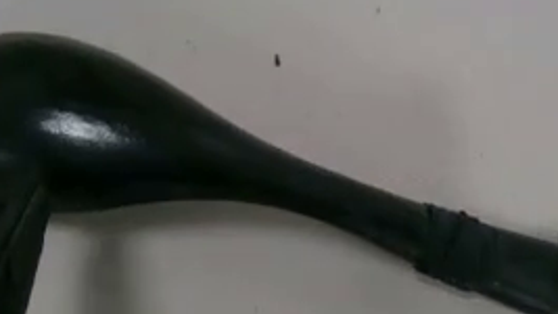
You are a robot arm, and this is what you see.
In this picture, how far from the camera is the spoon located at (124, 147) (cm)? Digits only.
13.3
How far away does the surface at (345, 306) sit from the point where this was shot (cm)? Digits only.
15.8
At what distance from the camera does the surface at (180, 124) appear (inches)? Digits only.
5.4
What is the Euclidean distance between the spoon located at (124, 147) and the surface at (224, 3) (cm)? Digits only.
5.6
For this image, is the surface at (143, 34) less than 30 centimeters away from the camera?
yep
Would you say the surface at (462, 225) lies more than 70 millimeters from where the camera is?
yep
